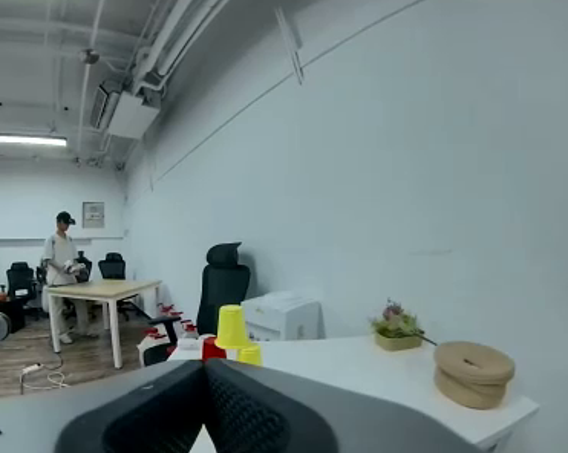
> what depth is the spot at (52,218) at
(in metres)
approximately 2.986 m
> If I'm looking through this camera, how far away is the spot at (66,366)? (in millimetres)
approximately 1318 mm
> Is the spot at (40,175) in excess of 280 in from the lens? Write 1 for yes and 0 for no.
0
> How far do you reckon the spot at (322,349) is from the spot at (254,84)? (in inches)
approximately 66.3 in
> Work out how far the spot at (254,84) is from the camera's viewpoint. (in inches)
approximately 61.7 in
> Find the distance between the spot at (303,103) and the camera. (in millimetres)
approximately 1310 mm
